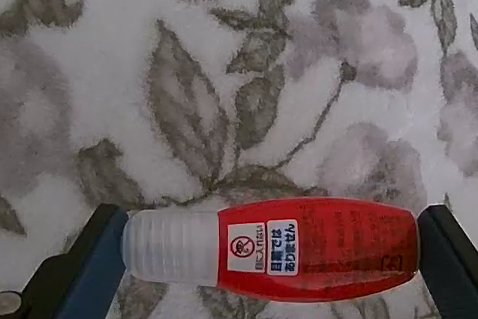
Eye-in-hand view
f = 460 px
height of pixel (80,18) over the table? 0.0 centimetres
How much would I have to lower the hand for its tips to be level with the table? 3.5 centimetres
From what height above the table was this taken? 15.7 centimetres
